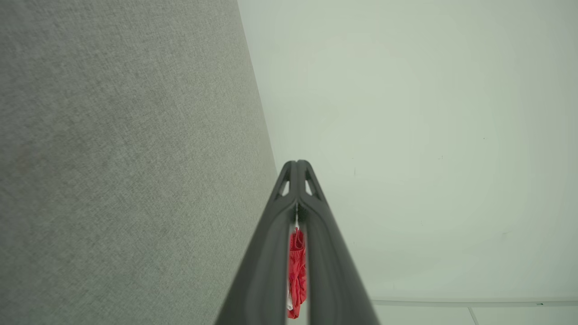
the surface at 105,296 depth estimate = 12.7 cm
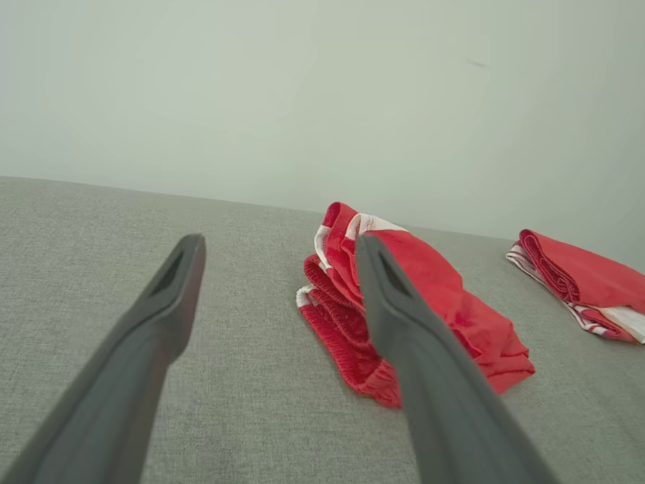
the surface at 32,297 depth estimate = 22.2 cm
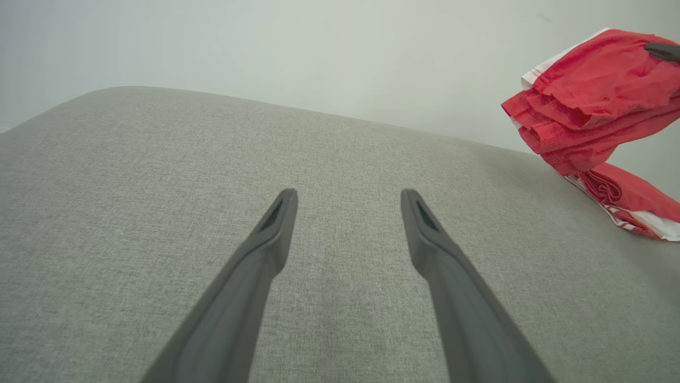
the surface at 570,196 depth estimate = 33.7 cm
